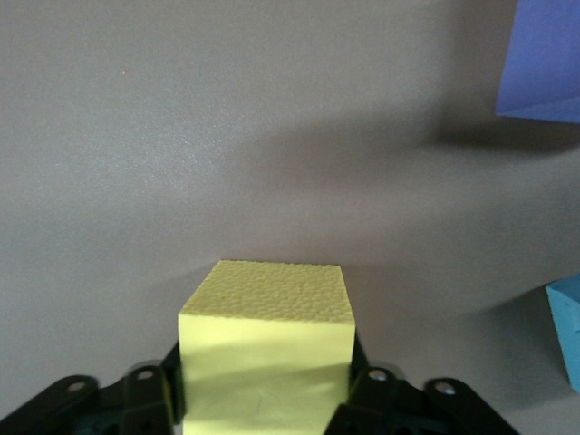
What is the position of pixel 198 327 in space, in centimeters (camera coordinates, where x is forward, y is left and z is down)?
(11.9, 3.2, 3.6)

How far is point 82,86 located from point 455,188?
0.179 meters

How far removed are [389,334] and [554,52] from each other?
144 mm

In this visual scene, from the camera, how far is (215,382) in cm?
12.4

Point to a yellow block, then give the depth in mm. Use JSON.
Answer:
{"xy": [264, 330], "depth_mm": 119}

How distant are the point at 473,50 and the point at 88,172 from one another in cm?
18.6

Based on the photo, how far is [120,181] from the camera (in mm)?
169

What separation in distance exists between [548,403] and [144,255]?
0.223m

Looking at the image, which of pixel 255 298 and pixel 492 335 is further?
pixel 492 335

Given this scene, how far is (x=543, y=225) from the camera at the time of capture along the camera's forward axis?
0.165 m

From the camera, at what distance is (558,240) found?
167mm

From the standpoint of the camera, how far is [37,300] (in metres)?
0.183

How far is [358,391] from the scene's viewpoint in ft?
0.344

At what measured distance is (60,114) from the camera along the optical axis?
164 mm

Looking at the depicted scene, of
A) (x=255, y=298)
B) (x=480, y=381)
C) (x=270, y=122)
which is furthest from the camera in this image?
(x=480, y=381)

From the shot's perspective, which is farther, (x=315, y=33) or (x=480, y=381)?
(x=480, y=381)

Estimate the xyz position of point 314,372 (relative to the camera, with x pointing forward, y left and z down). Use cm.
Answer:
(12.2, -0.7, 5.2)

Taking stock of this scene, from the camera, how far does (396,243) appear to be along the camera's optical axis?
17.0 centimetres
